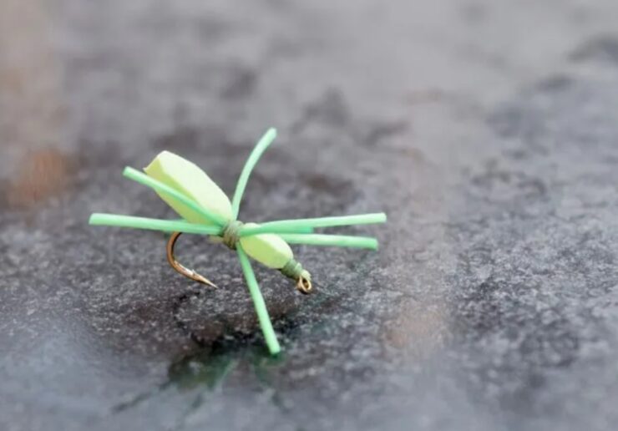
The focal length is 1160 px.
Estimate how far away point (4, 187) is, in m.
0.127
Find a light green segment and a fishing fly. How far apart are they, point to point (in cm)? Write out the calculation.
Light green segment: at (314, 224), depth ~ 9.5 cm
Fishing fly: at (232, 230), depth ~ 9.5 cm
Offset in the image plane ~ 0.7 cm
Depth offset = 9.5 - 9.5 = 0.0 cm
Total distance = sqrt(offset in the image plane**2 + depth offset**2) = sqrt(0.7**2 + 0.0**2) = 0.7 cm
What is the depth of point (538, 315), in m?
0.093
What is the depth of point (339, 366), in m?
0.089
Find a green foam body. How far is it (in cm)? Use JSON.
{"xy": [267, 249], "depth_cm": 9.4}
